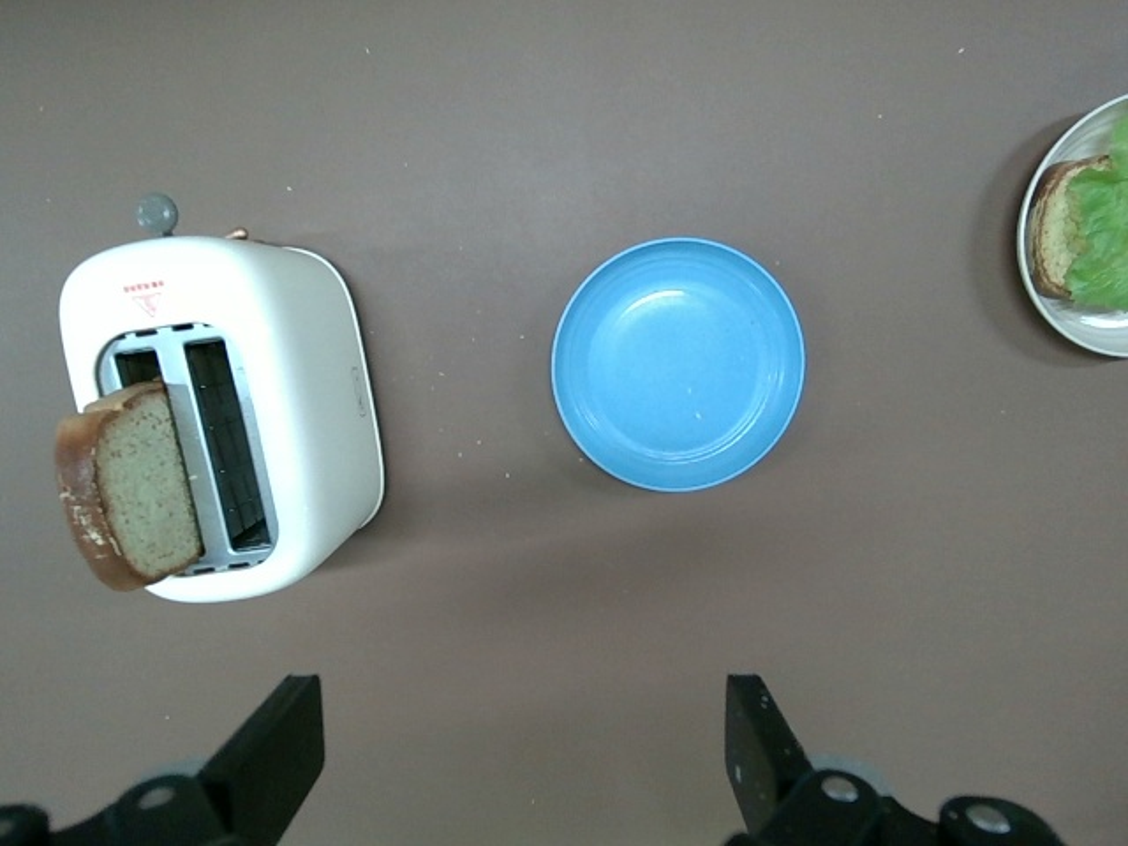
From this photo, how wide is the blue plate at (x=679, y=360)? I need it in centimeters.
19.9 cm.

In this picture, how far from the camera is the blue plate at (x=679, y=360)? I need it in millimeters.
551 mm.

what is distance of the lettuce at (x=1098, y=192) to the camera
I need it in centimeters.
51.3 cm.

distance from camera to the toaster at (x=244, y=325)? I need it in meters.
0.393 m.

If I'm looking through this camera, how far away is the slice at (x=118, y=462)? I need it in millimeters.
352 mm.

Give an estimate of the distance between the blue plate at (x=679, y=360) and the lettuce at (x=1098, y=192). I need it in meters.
0.338 m.

